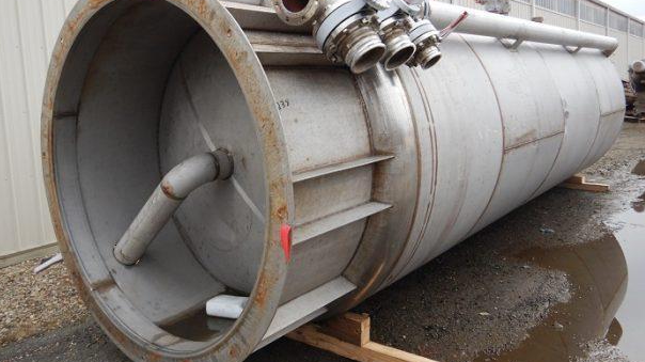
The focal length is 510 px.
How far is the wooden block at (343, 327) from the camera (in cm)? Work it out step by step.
Edges: (322, 327), (370, 327)
True span ≈ 22.2 cm
Span in the image = 370 - 322 = 48 px
Depth = focal length * true span / span in the image = 510 * 22.2 / 48 = 235.9 cm
